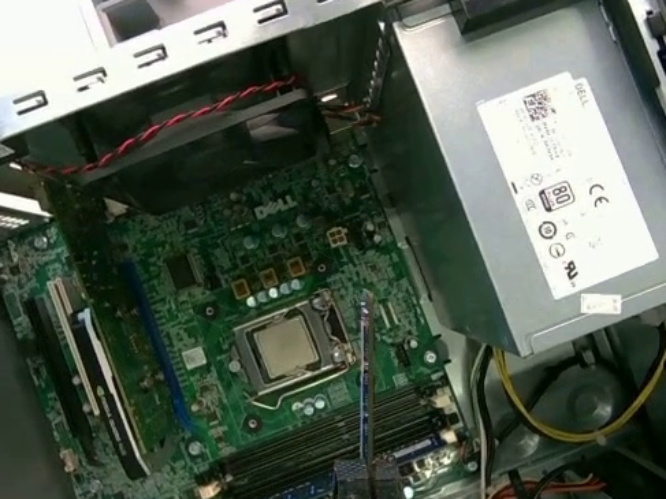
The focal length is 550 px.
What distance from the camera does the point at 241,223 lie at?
342 mm

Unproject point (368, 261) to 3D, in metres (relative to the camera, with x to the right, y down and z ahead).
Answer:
(0.022, 0.008, 0.341)

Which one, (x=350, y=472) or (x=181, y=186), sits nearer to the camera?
(x=350, y=472)

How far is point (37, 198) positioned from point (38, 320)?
0.093 metres

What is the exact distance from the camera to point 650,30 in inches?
7.71

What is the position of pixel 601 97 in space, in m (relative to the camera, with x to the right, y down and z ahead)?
(0.100, -0.057, 0.203)

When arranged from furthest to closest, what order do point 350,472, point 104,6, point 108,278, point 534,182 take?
point 104,6, point 108,278, point 534,182, point 350,472

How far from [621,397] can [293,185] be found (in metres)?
0.251

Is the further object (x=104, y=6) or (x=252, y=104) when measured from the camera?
(x=104, y=6)

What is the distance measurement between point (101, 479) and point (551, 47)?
337 mm

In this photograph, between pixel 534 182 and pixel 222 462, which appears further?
pixel 222 462

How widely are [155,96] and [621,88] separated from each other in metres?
0.173

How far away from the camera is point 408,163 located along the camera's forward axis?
0.268 meters

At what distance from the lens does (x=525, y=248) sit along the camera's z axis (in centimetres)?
20.0

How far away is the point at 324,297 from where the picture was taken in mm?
335

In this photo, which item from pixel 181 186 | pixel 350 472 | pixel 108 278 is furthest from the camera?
pixel 108 278

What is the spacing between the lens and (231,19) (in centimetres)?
19.0

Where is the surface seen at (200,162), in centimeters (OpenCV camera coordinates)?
(-5.8, -3.8, 23.9)

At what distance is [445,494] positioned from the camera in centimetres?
33.7

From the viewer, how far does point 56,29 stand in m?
0.363

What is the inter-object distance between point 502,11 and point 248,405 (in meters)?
0.254

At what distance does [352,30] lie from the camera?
21.5 centimetres

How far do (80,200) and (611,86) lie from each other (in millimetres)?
267
